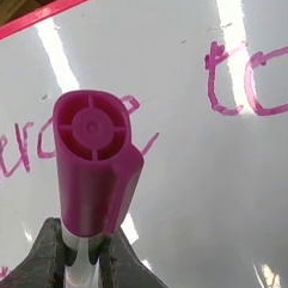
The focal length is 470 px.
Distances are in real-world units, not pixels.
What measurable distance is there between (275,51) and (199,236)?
0.07 meters

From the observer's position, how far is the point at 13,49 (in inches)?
8.74

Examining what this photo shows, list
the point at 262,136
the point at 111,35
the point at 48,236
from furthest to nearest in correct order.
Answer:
the point at 111,35 > the point at 262,136 > the point at 48,236

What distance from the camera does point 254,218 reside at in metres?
0.17

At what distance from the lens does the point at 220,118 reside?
17.7 centimetres

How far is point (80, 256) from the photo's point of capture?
0.12 meters

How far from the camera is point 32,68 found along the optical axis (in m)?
0.22

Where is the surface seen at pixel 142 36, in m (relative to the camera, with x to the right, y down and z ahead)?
(-0.001, -0.043, 0.190)

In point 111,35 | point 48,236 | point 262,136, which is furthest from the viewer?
point 111,35

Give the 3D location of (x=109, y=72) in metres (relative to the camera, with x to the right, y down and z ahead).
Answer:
(-0.015, -0.030, 0.198)

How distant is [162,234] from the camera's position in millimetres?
193

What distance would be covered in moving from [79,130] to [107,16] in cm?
13.6

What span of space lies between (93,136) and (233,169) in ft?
0.37

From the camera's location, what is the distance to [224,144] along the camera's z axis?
177 mm

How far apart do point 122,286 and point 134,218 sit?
4.13 inches

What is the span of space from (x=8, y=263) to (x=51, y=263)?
0.481ft

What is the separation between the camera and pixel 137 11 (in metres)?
0.19

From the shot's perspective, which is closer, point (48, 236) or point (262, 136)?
point (48, 236)

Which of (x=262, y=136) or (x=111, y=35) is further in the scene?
(x=111, y=35)

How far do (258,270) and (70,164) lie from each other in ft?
0.41

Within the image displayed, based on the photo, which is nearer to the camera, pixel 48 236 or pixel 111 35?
pixel 48 236

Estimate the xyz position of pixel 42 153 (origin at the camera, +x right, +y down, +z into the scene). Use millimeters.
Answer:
(-48, 5, 219)

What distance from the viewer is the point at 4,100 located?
0.23 meters
